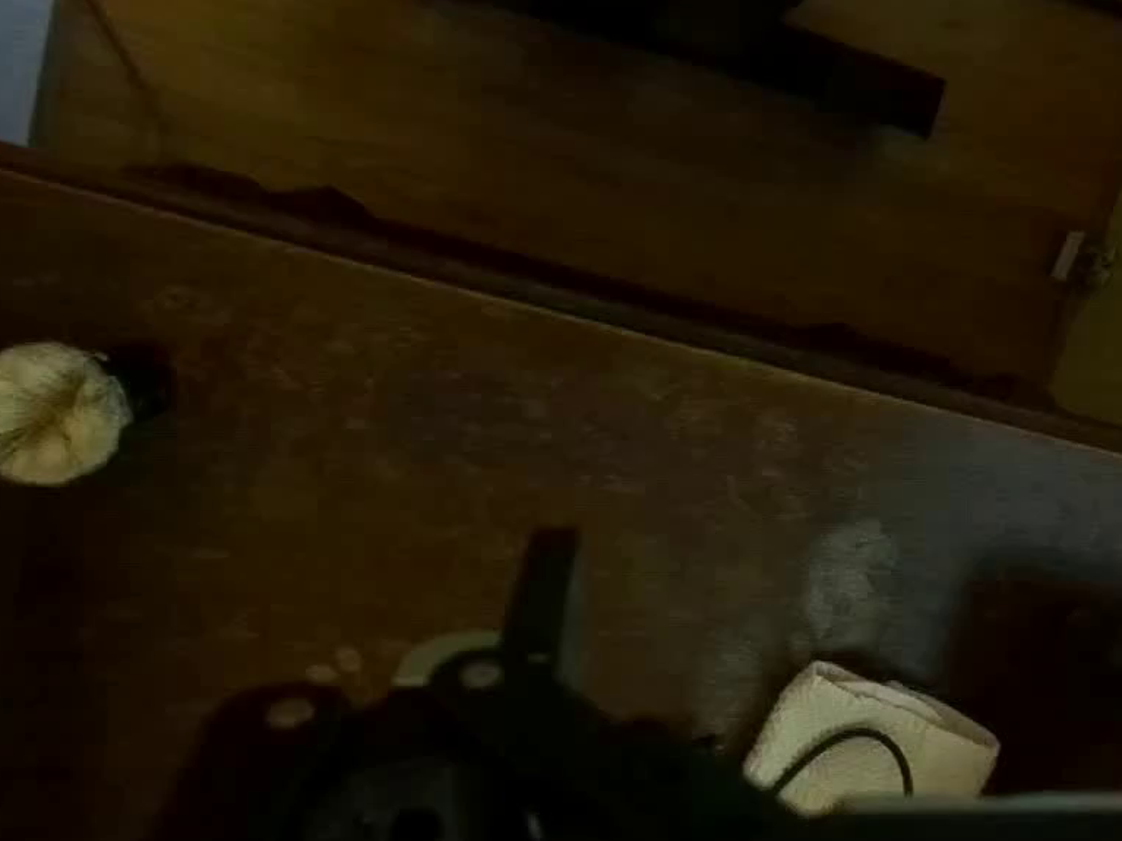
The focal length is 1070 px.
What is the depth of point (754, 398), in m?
0.558
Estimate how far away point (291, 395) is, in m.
0.525
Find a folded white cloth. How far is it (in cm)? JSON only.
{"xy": [863, 767], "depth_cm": 59.0}
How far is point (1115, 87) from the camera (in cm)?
148.4
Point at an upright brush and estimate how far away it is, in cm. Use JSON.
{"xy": [51, 414], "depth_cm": 42.0}
